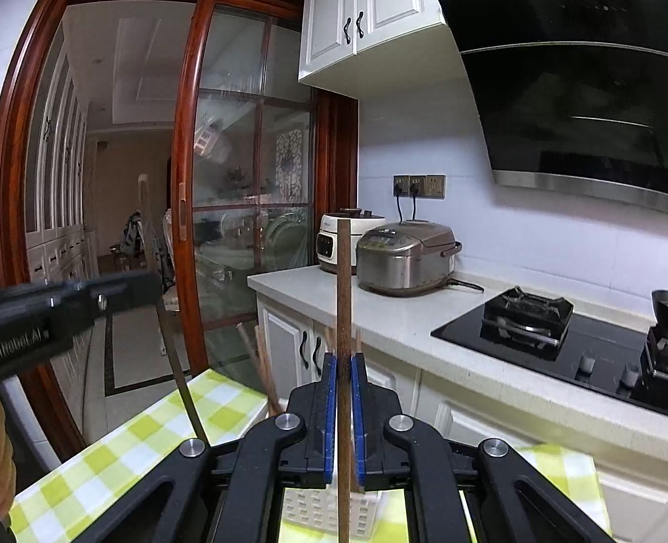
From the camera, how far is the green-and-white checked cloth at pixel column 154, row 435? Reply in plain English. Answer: The green-and-white checked cloth at pixel column 154, row 435 has a depth from the camera of 16 in.
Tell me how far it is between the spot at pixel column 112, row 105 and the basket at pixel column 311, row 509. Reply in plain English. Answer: Straight-line distance, the spot at pixel column 112, row 105 to the basket at pixel column 311, row 509: 173 in.
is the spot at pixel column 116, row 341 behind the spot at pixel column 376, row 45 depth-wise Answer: Yep.
